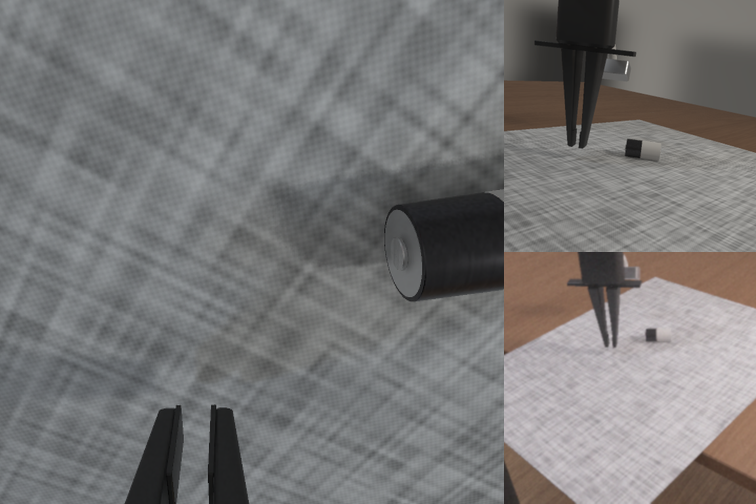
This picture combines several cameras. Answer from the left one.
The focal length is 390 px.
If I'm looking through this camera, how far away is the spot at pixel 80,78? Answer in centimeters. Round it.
9 centimeters.

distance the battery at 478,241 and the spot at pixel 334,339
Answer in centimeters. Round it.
6 centimeters.

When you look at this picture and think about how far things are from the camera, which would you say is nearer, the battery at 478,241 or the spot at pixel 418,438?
The battery at 478,241.

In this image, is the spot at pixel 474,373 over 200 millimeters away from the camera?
No.

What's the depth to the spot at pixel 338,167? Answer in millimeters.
108 millimeters.

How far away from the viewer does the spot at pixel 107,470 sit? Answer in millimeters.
154 millimeters.

